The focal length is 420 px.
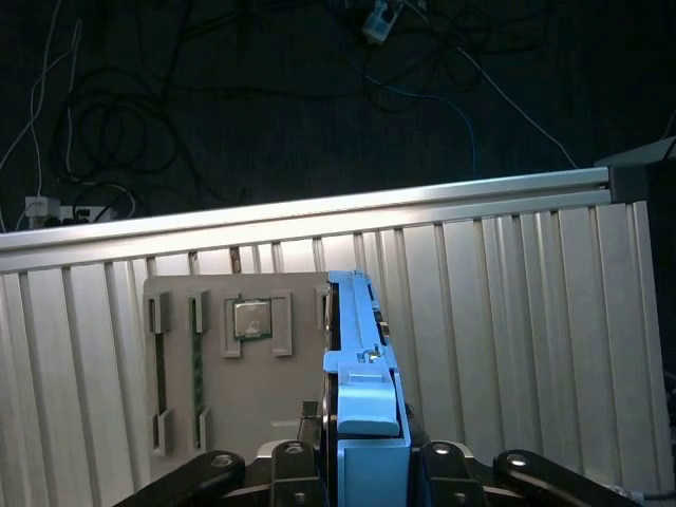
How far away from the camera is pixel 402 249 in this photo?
0.415 metres

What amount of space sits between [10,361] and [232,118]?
100.1 centimetres

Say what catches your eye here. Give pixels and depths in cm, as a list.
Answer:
- disk [365, 349]: 14.8 cm
- counter [507, 317]: 42.0 cm
- grey tray [264, 406]: 39.7 cm

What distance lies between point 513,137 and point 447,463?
139.8cm

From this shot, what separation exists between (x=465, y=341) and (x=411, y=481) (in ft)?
1.062

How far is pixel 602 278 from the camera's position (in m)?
0.426

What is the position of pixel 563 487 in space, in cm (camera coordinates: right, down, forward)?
(5.2, 5.3, 9.5)

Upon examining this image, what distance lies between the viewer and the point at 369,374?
12.8 centimetres

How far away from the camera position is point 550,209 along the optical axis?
42.3cm

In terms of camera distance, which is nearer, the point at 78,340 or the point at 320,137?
the point at 78,340

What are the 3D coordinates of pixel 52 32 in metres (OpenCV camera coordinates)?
(-0.843, -0.670, 1.218)

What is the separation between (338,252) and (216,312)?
5.06 inches

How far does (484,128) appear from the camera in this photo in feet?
4.297

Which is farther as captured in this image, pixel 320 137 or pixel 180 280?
pixel 320 137

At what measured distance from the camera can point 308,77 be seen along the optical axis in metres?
1.258

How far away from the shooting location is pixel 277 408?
397 mm

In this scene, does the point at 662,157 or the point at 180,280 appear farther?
the point at 662,157

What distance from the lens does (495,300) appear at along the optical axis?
16.48 inches
